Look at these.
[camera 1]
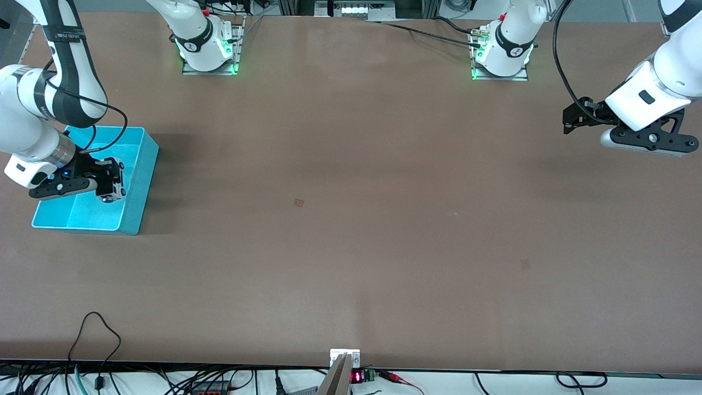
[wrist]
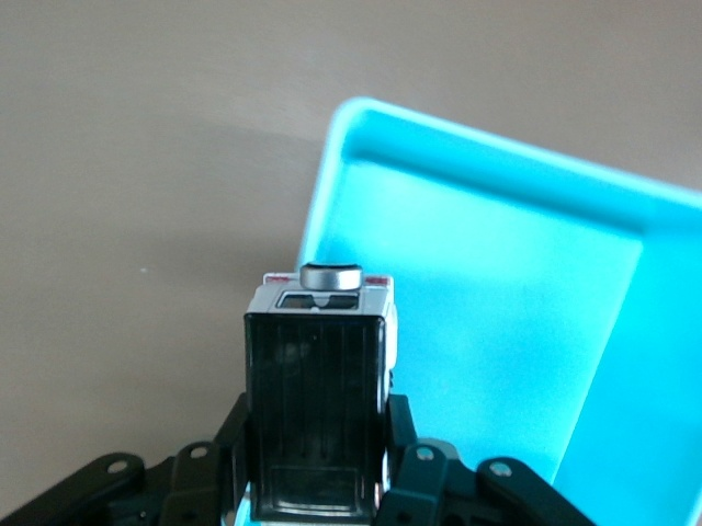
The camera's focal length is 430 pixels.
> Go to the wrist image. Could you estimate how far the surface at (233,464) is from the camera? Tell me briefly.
It's about 4.9 inches away.
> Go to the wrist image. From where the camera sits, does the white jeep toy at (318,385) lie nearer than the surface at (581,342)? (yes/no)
yes
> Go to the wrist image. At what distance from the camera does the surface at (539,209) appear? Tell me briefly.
About 11.8 inches from the camera.
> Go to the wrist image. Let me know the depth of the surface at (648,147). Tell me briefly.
I'd estimate 11.7 inches.
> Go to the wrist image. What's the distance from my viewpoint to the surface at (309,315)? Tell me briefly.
Approximately 5.0 inches.
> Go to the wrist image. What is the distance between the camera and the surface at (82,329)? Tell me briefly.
The depth is 12.0 inches.
